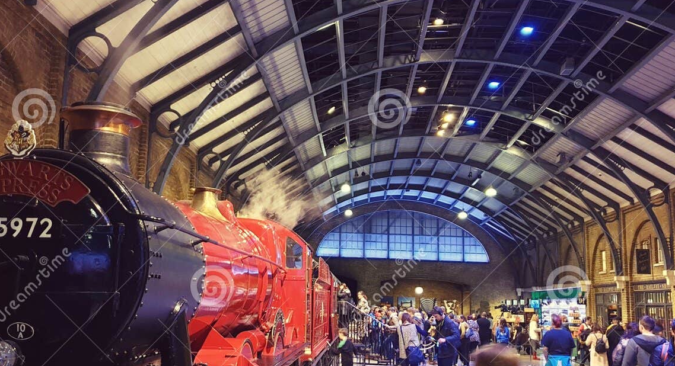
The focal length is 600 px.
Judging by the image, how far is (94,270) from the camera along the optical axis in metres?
3.05

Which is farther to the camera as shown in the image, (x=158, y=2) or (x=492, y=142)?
(x=492, y=142)

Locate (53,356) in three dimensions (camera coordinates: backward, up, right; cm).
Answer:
(-301, -91, -149)

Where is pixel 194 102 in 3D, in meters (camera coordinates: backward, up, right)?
(-12.09, 1.65, -2.91)

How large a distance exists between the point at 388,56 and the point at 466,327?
7.73 metres

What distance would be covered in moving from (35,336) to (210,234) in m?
1.82

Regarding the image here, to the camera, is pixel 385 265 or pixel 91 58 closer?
pixel 91 58

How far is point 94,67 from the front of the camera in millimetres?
9001

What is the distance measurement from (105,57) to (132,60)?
0.63 meters

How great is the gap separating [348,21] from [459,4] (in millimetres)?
2481

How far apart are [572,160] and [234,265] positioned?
1780 cm

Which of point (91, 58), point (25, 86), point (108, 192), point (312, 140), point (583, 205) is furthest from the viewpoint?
point (583, 205)

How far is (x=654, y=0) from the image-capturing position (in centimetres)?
1236

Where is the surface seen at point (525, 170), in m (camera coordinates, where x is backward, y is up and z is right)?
(-24.22, 0.48, 7.43)

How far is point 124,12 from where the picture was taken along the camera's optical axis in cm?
828

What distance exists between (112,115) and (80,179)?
83 centimetres

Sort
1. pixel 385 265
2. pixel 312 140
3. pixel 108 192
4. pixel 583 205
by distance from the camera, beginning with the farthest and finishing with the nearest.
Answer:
pixel 385 265 > pixel 583 205 > pixel 312 140 > pixel 108 192

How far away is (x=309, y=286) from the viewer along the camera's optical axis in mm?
7783

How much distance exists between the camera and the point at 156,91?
10971mm

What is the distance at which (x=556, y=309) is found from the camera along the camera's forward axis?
26.8 metres

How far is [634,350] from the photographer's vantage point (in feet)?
19.9

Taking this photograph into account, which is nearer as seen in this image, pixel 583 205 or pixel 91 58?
pixel 91 58

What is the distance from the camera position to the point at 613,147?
18551 mm
